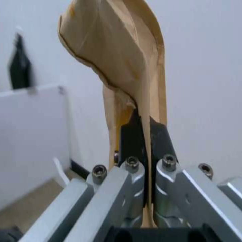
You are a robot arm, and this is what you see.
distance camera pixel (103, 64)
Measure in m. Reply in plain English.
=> From the lens, pixel (103, 64) is about 0.134 m away.
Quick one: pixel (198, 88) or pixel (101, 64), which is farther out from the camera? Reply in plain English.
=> Seen from the camera, of pixel (101, 64) and pixel (198, 88) the further one is pixel (198, 88).
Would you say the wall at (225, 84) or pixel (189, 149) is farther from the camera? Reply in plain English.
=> Of the wall at (225, 84) and pixel (189, 149), the one farther from the camera is pixel (189, 149).
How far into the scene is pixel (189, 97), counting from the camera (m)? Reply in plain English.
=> Pixel (189, 97) is at a depth of 0.525 m.
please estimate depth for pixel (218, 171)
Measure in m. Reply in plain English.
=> In this image, the depth of pixel (218, 171) is roughly 0.533 m.
